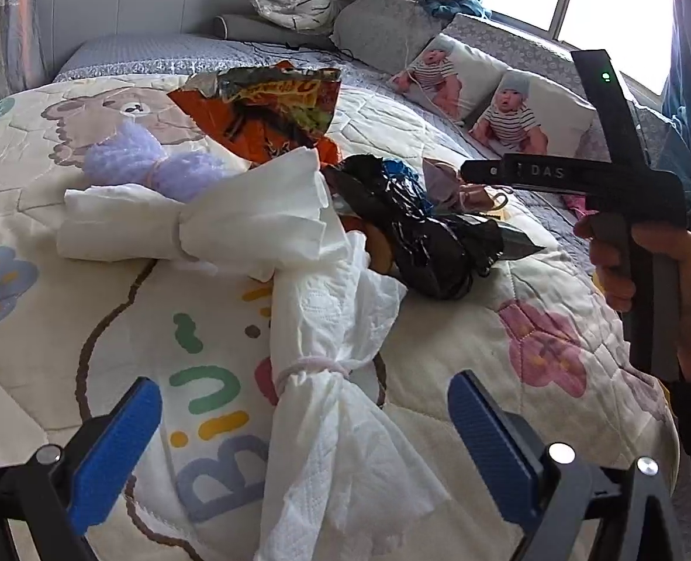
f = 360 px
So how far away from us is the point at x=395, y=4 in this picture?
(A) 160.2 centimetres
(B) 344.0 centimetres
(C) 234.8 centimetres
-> A
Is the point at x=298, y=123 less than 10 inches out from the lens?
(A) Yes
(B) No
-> A
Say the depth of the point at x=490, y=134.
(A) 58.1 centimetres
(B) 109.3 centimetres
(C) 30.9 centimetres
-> B
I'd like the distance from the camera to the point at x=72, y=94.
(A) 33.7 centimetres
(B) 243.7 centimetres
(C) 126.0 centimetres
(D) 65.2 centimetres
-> A
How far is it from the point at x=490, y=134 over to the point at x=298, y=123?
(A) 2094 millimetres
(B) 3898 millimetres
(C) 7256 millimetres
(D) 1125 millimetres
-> D
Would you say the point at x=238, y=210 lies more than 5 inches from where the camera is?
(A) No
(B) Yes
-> B
